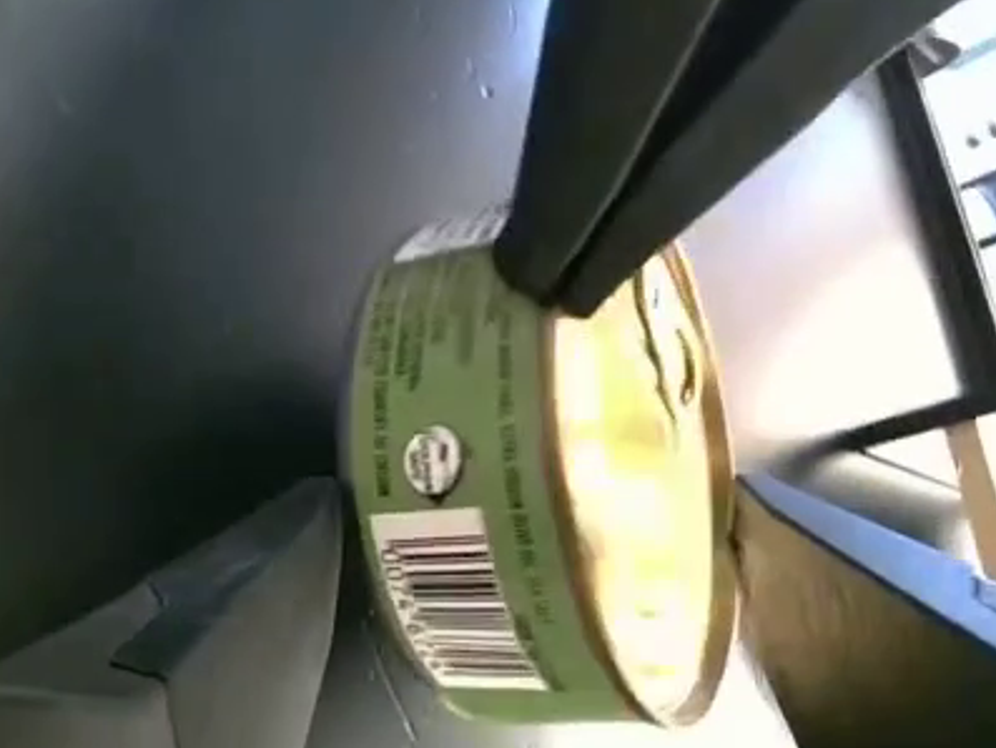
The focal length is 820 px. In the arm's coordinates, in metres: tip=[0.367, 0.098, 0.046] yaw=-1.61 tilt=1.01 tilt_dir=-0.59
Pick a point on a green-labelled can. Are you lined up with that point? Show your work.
Green-labelled can: pixel (540, 470)
Going straight down, the gripper lands at: (543, 511)
Error right in the image ~ -0.012 m
Error up in the image ~ 0.001 m
Image right, in the arm's axes = (cos(yaw), sin(yaw)) = (cos(-1.61), sin(-1.61)) = (-0.039, -0.999)
Image up, in the arm's axes = (-sin(yaw), cos(yaw)) = (0.999, -0.039)
Move = error right * image right + error up * image up = -0.012 * (-0.039, -0.999) + 0.001 * (0.999, -0.039) = (0.001, 0.012) m
Goal = tip + move = (0.367, 0.098) + (0.001, 0.012) = (0.368, 0.110) m
Distance to move = sqrt(0.001**2 + 0.012**2) = 0.012 m
Lined up (within 0.02 m)? 0.012 < 0.02, so yes
